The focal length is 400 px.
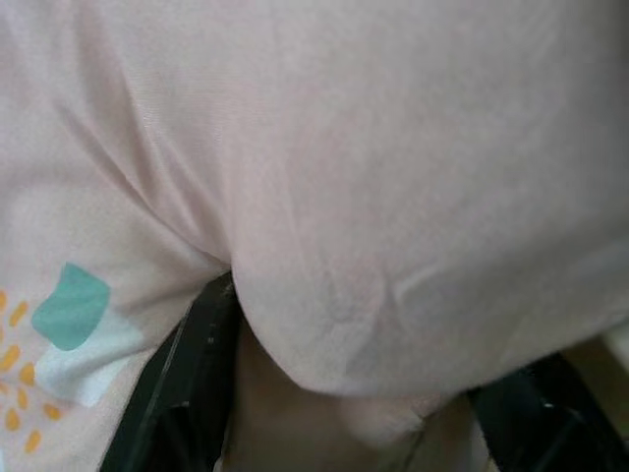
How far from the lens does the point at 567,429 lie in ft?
0.220

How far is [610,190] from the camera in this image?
0.061m

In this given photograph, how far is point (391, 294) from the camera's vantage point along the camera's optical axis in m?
0.058

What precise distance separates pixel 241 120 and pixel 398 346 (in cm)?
4.5

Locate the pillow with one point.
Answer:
[392, 197]

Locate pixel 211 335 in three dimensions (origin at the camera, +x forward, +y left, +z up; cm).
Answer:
(7.5, 1.9, -1.9)

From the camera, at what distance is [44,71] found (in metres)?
0.096

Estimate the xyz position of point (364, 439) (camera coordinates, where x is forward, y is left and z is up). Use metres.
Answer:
(0.085, -0.011, -0.044)

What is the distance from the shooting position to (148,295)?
0.095 m

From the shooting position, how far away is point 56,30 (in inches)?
3.44

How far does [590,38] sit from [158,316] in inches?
3.83

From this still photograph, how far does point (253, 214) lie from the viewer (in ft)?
0.229

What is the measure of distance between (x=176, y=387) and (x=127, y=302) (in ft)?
0.111

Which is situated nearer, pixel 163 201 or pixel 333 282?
pixel 333 282

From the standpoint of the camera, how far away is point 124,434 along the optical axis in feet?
0.213

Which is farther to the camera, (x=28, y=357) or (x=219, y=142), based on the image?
(x=28, y=357)

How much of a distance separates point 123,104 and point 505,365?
0.300 feet
